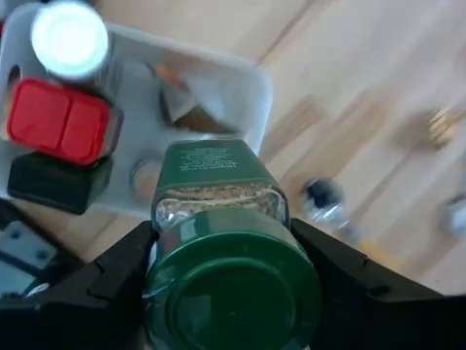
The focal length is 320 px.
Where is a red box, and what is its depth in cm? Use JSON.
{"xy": [56, 117], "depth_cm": 21.8}
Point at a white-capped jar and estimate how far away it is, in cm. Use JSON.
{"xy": [72, 40], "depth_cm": 18.9}
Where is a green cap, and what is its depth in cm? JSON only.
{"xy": [226, 286], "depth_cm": 7.5}
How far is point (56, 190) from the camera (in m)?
0.23
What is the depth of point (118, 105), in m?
0.30
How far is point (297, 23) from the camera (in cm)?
30.7
